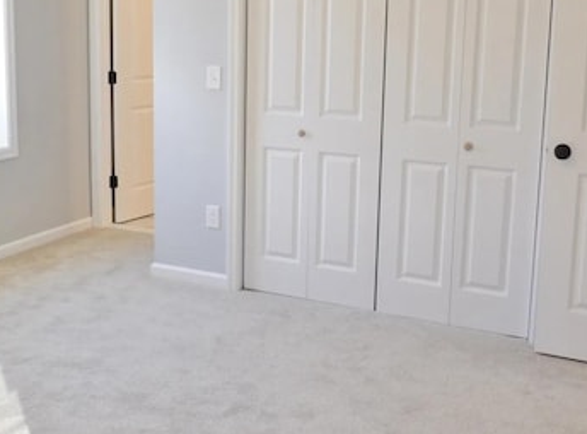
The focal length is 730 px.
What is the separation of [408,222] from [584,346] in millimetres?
938

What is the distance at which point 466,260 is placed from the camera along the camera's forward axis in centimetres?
351

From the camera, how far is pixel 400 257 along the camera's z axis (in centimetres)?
365

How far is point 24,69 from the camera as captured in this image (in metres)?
4.42

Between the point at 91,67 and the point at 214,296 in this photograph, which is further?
the point at 91,67

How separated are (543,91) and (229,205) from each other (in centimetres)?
170

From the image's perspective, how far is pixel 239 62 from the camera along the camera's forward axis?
3.71m

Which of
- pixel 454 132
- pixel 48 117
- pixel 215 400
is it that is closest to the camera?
pixel 215 400

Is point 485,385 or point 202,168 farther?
point 202,168

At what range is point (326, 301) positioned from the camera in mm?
3849

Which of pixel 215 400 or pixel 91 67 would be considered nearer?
pixel 215 400

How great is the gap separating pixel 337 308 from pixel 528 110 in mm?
1365

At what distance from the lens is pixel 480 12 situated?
3217 millimetres

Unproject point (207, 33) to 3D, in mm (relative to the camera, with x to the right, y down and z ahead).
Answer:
(-458, -974, 3770)

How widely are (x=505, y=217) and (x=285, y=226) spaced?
1130mm

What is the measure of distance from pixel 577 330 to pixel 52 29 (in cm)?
353

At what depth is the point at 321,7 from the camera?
351 centimetres

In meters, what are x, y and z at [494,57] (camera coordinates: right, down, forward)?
(0.90, -0.72, 3.24)

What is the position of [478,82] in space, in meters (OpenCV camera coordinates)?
(0.85, -0.61, 3.30)

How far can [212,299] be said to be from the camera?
3867mm

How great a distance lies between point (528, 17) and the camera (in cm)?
314

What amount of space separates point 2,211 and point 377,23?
2566 millimetres

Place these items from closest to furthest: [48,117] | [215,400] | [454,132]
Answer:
[215,400] → [454,132] → [48,117]
